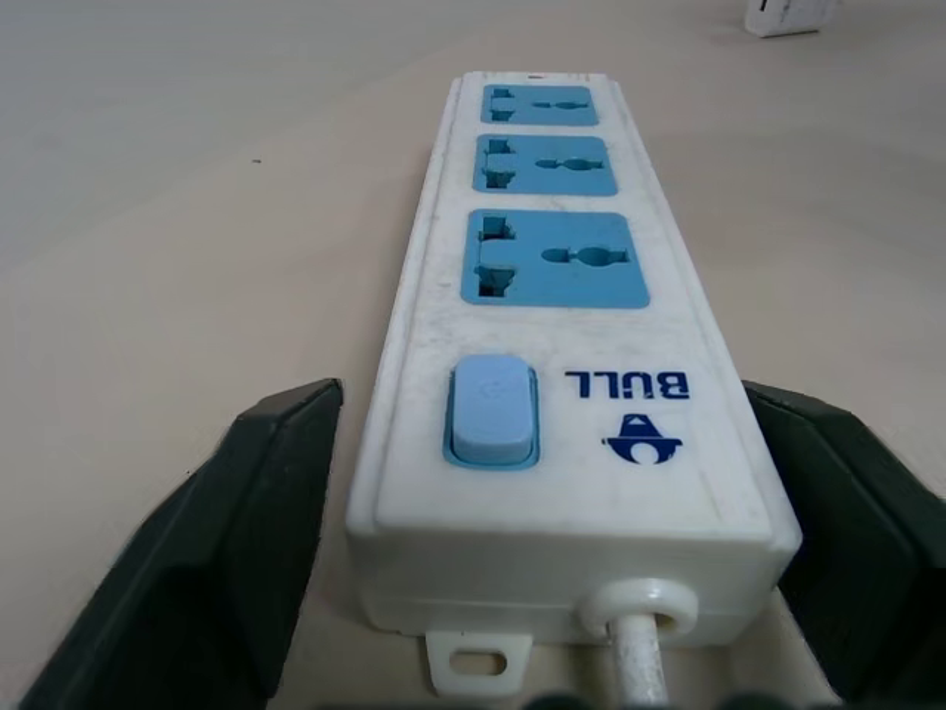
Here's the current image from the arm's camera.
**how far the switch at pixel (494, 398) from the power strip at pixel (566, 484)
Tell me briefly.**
It comes to 0.015 m.

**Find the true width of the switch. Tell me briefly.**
Maybe 0.011 m.

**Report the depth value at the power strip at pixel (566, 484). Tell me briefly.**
0.074 m from the camera.

